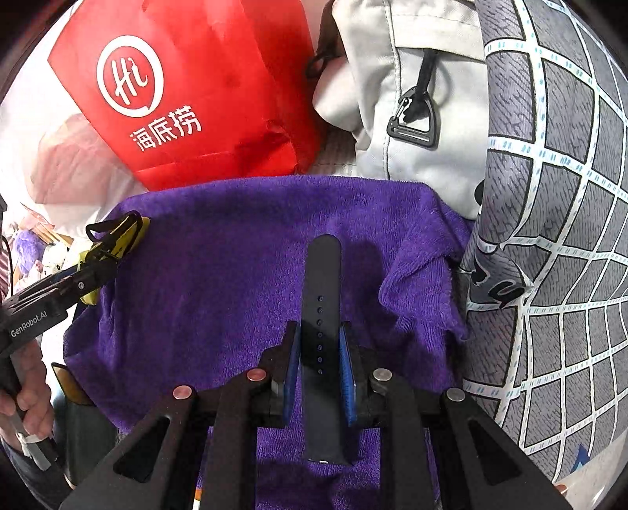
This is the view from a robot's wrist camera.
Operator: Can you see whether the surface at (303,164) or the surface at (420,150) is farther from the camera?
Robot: the surface at (303,164)
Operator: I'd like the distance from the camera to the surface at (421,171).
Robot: about 13.7 cm
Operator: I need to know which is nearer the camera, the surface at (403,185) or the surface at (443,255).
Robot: the surface at (443,255)
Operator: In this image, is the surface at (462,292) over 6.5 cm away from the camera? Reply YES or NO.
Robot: YES
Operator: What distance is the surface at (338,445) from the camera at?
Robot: about 10.0 cm
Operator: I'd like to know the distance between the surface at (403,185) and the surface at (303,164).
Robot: about 9.3 cm
